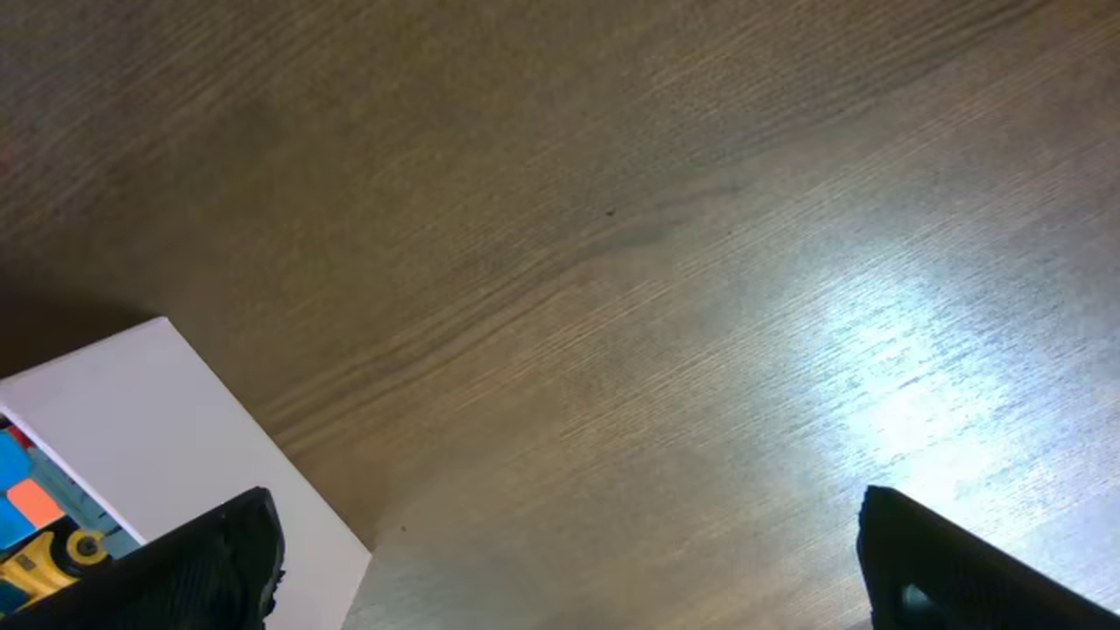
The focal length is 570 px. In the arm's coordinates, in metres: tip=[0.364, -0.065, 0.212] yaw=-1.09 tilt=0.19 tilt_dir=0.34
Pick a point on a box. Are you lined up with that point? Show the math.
Box: pixel (126, 410)
Spot straight below the gripper: (545, 281)
Gap right in the image ≈ -0.197 m
Gap up in the image ≈ -0.052 m
Image right, in the arm's axes = (cos(yaw), sin(yaw)) = (cos(-1.09), sin(-1.09)) = (0.462, -0.887)
Image up, in the arm's axes = (-sin(yaw), cos(yaw)) = (0.887, 0.462)
Move = gap right × image right + gap up × image up = -0.197 × (0.462, -0.887) + (-0.052) × (0.887, 0.462) = (-0.137, 0.151) m
New position = tip + move = (0.364, -0.065) + (-0.137, 0.151) = (0.227, 0.086) m
Distance to move = √((-0.137)² + 0.151²) = 0.204 m
Lined up (within 0.02 m)? 0.204 ≥ 0.02, so no
